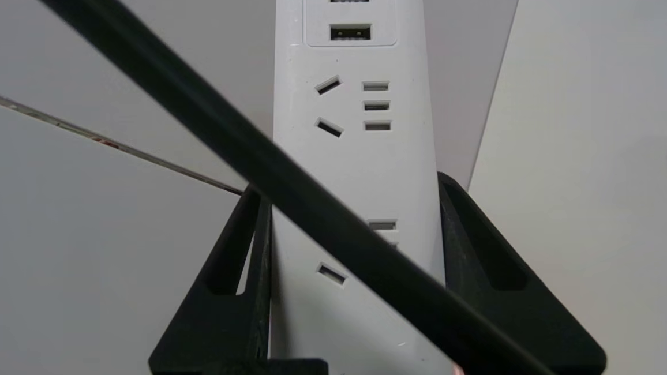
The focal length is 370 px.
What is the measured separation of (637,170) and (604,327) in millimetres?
144

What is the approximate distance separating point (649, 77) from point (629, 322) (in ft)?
0.755

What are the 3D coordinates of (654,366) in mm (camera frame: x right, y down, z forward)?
(248, 139, 293)

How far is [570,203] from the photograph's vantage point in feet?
1.236

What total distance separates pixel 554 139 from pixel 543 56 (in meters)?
0.116

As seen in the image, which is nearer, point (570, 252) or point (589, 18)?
point (570, 252)

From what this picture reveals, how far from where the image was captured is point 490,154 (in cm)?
46.4

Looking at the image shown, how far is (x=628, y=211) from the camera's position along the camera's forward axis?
1.114ft

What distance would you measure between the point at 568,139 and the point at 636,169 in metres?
0.071

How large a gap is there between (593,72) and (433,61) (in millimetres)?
170

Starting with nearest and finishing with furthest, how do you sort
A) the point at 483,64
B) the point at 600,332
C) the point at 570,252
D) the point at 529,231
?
the point at 600,332 < the point at 570,252 < the point at 529,231 < the point at 483,64

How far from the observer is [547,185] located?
400mm

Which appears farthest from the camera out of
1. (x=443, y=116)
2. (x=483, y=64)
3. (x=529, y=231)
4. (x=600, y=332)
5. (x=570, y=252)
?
(x=483, y=64)

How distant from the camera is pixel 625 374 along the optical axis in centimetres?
30.3

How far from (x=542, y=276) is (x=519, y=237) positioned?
0.047 meters

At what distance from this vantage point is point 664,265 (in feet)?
1.014

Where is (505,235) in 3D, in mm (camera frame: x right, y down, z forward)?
(190, 53, 415)

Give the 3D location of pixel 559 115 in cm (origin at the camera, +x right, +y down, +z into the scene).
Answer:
(25.0, -7.9, 41.7)

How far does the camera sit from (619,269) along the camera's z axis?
32.9cm

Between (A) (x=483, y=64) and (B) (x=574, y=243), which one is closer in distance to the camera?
(B) (x=574, y=243)

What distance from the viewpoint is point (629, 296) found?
1.045 feet

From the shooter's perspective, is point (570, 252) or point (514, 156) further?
point (514, 156)

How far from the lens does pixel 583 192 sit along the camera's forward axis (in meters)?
0.372
